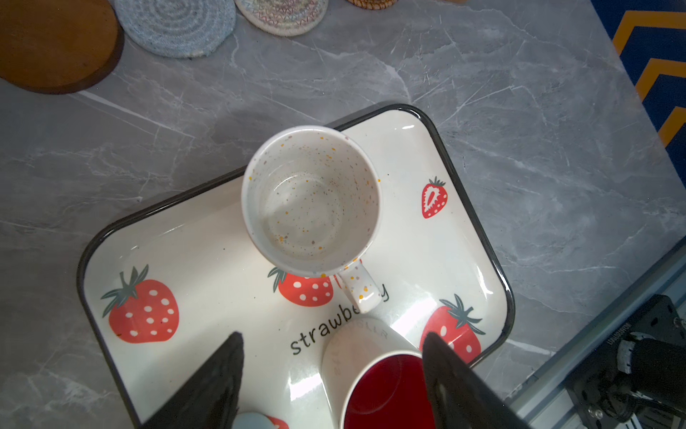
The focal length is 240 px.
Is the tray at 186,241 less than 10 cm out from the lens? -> no
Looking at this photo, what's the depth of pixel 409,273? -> Approximately 25.9 cm.
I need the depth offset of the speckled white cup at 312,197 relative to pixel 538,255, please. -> I'd say -5.7 cm.
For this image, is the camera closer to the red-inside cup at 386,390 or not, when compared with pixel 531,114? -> yes
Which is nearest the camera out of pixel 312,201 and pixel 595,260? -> Pixel 312,201, by the look of it.
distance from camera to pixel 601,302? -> Roughly 31.0 cm.
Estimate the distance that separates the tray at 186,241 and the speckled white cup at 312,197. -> That's roughly 12.1 cm.
